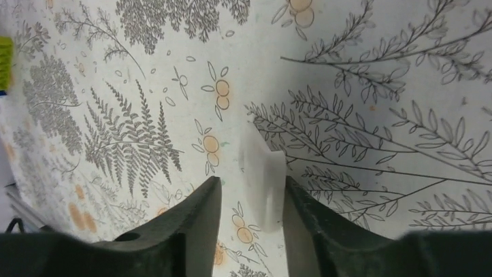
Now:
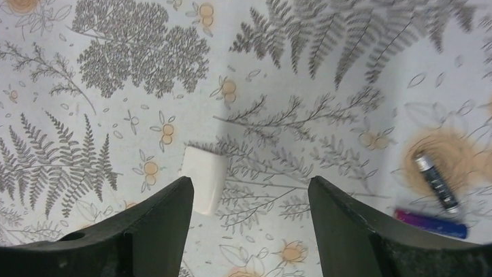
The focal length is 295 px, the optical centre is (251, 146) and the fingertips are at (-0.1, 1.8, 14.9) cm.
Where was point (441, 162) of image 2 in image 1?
out of view
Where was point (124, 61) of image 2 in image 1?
out of view
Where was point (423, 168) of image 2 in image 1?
out of view
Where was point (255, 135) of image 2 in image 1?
[356, 81]
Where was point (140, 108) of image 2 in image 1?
[186, 61]
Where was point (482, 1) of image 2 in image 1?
out of view
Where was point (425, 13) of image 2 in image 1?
out of view
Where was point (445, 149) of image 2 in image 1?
out of view
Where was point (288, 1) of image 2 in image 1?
out of view
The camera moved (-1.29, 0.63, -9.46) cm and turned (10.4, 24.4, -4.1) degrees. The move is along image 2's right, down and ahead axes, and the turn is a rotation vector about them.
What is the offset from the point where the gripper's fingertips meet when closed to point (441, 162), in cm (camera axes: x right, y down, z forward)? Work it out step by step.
Same point in image 1: out of view, so can't triangulate
Depth ≈ 19.2 cm
Right of the camera = (x - centre x) × depth / focal length = (441 - 251) × 19.2 / 295 = 12.4 cm
Down from the camera = (y - centre y) × depth / focal length = (162 - 146) × 19.2 / 295 = 1.0 cm
Offset = (right, down, depth) - fingertips = (12.4, 1.0, 19.2) - (-0.1, 1.8, 14.9) = (12.5, -0.8, 4.3) cm
Is that point where the fingertips would close? no
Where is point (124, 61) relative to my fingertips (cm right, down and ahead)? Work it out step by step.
Same point in image 1: out of view, so can't triangulate
Depth ≈ 24.1 cm
Right of the camera = (x - centre x) × depth / focal length = (124 - 251) × 24.1 / 295 = -10.4 cm
Down from the camera = (y - centre y) × depth / focal length = (61 - 146) × 24.1 / 295 = -6.9 cm
Offset = (right, down, depth) - fingertips = (-10.4, -6.9, 24.1) - (-0.1, 1.8, 14.9) = (-10.3, -8.7, 9.2) cm
Is that point where the fingertips would close? no
